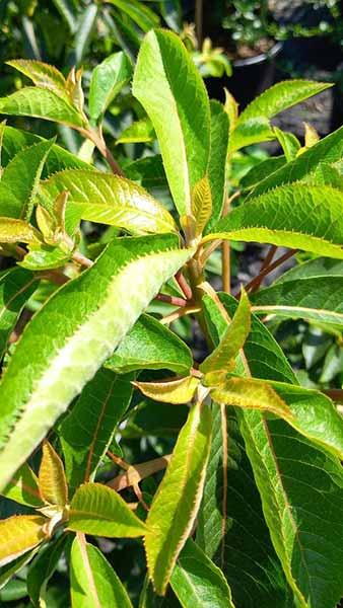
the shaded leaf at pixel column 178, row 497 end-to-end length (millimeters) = 94
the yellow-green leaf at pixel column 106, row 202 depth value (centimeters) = 52.3
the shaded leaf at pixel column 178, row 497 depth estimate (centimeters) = 49.2
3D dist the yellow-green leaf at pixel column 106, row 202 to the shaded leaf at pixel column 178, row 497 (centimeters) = 15.5
